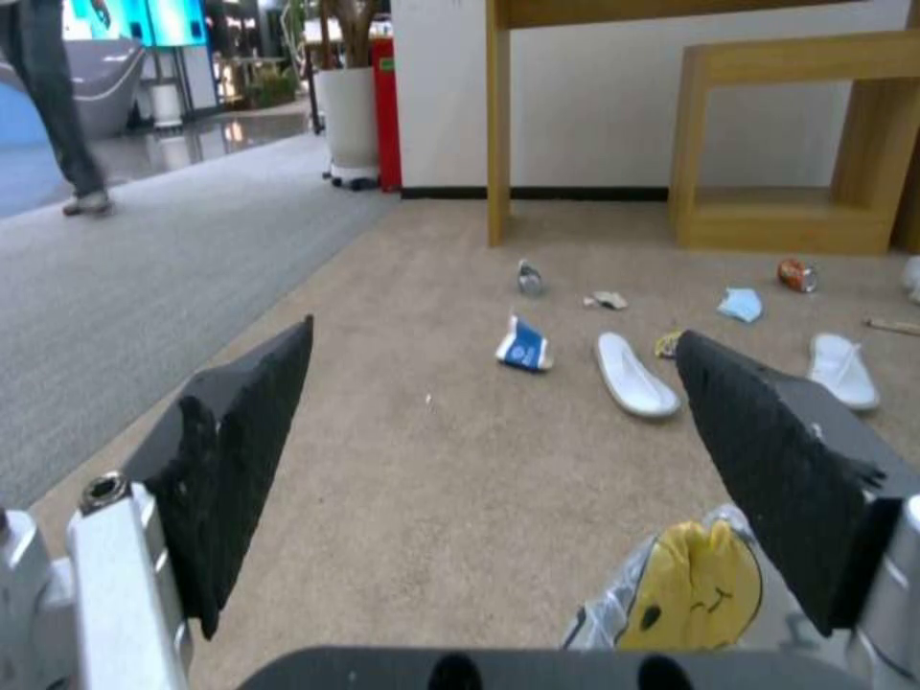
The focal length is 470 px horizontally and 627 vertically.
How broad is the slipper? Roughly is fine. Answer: roughly 9 cm
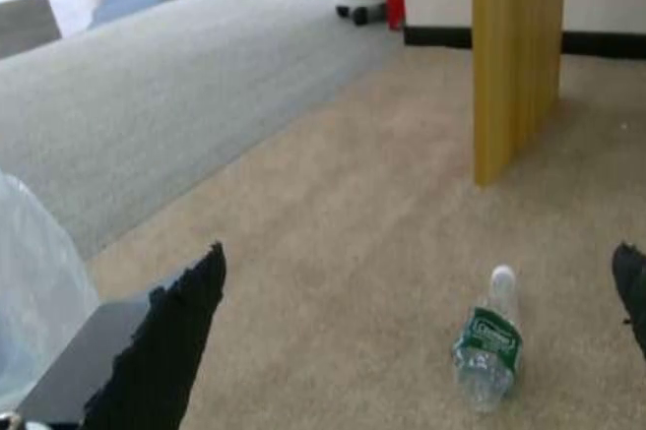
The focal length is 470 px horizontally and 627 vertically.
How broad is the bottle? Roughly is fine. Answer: roughly 7 cm
